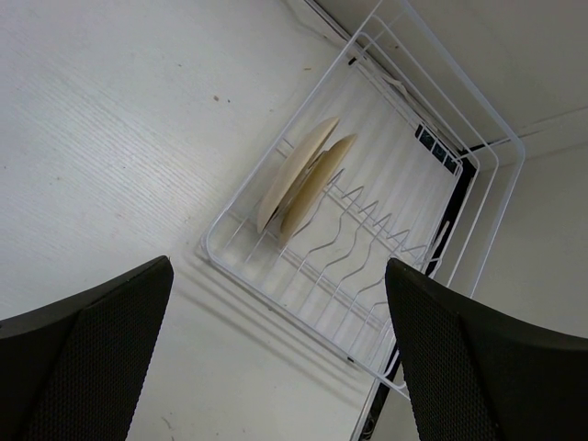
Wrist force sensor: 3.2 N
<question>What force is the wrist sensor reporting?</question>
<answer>The wrist sensor is reporting a force of 3.2 N.</answer>
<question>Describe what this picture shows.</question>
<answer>Two dark gripper fingers reach in over a pale surface where a white wire dish rack holds two pale plates standing on edge.</answer>
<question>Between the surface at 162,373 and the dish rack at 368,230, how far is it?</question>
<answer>~32.6 centimeters</answer>
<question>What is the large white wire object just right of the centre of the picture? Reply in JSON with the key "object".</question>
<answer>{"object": "dish rack"}</answer>
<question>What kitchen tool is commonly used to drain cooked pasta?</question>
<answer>A colander</answer>
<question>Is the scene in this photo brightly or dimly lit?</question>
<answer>The scene is rather dimly lit.</answer>
